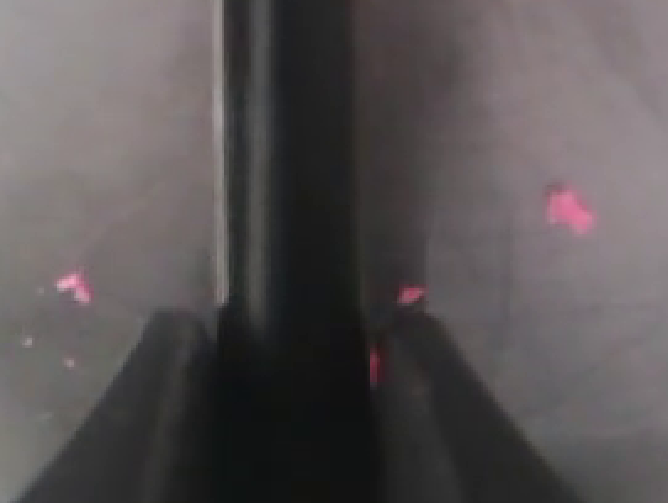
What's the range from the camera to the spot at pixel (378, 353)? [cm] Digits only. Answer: 11.1
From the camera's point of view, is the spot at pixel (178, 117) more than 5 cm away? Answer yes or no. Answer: yes
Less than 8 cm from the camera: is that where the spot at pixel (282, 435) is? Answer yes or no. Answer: no
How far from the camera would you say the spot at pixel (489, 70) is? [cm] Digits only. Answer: 11.7
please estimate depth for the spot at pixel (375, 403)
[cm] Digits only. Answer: 10.0
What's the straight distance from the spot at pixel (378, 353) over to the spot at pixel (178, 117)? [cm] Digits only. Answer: 3.0
